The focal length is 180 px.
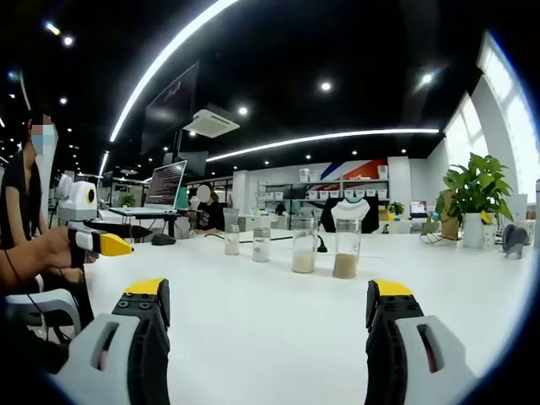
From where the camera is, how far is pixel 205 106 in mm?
2576

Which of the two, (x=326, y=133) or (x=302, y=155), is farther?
(x=302, y=155)

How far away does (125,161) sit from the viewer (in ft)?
14.963

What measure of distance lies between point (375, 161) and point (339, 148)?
3.780 ft

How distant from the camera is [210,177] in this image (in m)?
5.880

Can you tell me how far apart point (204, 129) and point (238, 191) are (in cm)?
280.8

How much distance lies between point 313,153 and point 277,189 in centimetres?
167.9

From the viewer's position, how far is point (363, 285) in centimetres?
26.9

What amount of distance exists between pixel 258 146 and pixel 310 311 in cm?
454.6

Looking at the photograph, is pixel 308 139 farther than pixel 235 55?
Yes

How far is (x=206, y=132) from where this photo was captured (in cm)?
341.7

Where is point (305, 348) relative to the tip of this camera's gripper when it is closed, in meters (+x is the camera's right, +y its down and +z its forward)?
(0.026, 0.087, 0.000)

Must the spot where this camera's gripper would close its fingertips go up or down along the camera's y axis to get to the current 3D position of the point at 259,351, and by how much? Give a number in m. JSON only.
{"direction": "down", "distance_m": 0.086}

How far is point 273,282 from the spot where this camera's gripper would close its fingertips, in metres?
0.211

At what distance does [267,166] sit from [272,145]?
1.855 metres

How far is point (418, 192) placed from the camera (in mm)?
3575

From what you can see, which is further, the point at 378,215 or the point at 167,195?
the point at 378,215

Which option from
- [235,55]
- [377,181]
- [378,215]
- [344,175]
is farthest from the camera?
[344,175]

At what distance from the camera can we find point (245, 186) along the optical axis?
5.918 metres

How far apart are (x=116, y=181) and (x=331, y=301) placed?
272.12 inches

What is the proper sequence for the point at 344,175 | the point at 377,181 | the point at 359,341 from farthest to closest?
1. the point at 344,175
2. the point at 377,181
3. the point at 359,341

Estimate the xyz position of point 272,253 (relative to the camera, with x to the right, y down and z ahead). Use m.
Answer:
(0.016, 0.162, 0.549)

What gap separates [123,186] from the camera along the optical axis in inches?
183.23

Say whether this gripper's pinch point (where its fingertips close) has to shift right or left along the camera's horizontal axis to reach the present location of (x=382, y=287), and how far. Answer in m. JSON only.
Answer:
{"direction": "right", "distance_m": 0.061}

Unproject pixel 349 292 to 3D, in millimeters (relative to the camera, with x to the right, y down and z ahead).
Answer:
(137, 151, 249)

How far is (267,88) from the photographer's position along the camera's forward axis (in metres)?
2.540

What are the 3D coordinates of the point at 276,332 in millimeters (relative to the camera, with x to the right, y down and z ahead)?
(9, 143, 158)
